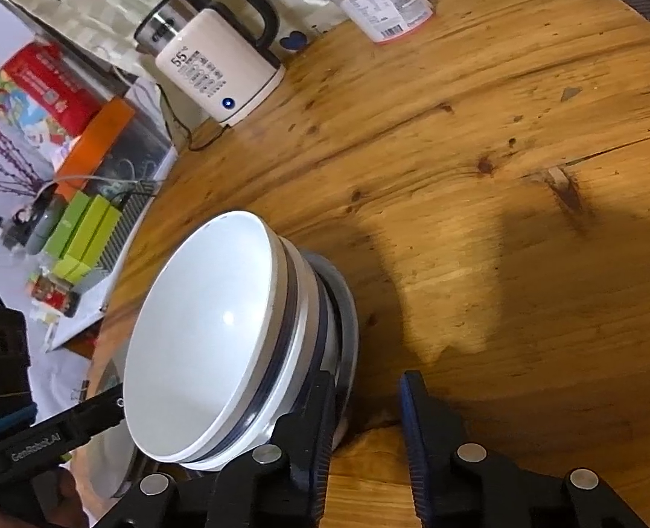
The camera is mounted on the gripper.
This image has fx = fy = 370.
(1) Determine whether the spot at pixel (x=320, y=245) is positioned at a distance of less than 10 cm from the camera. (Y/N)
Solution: N
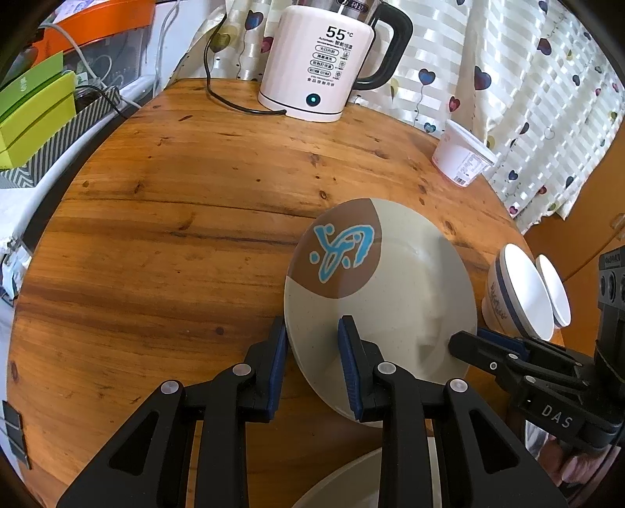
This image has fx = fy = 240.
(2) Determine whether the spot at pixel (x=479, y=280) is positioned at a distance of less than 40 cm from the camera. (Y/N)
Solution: Y
